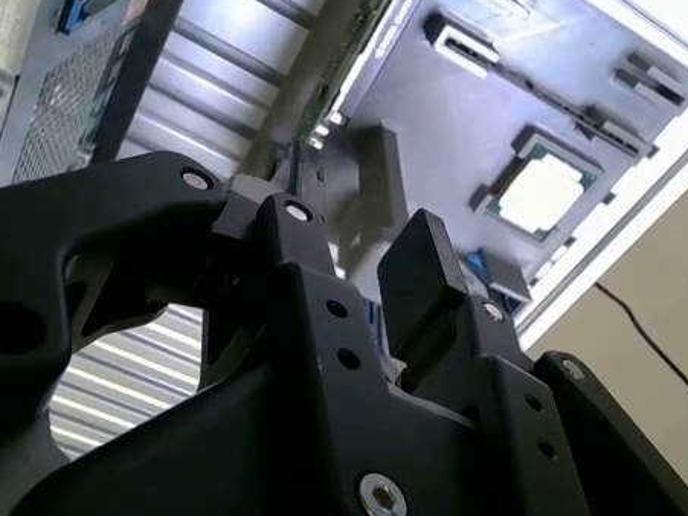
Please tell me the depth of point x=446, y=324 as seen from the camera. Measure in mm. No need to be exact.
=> 119 mm
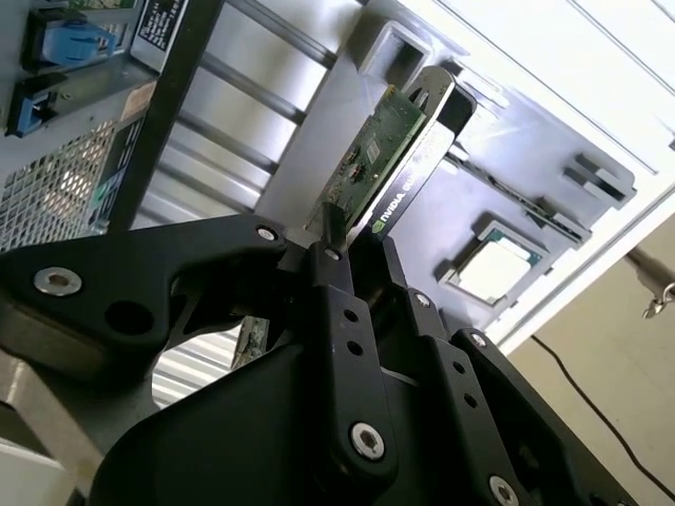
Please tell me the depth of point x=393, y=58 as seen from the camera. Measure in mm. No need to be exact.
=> 242 mm
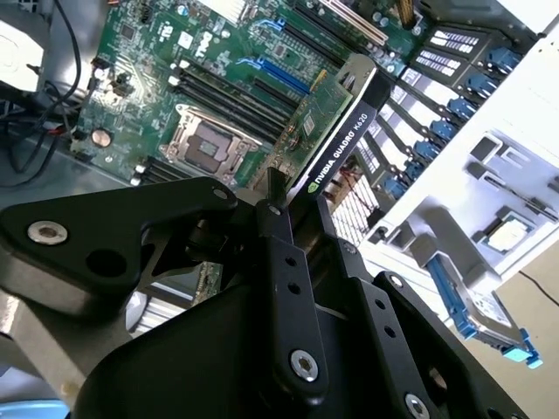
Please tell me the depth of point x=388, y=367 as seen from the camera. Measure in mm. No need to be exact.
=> 71 mm
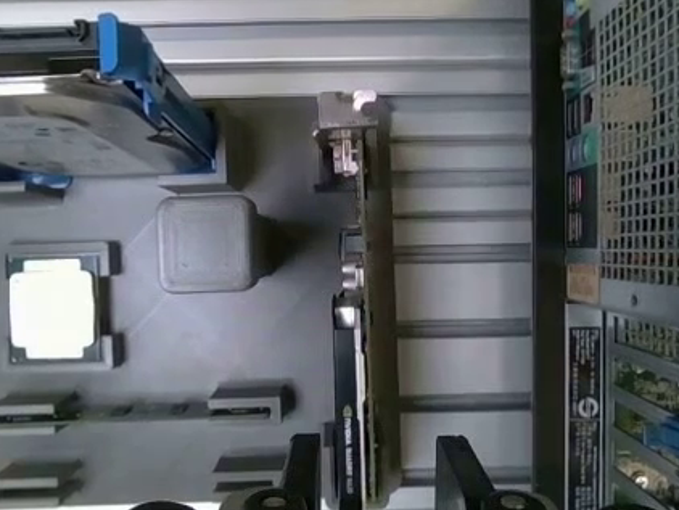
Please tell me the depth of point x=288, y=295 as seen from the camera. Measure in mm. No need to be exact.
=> 328 mm
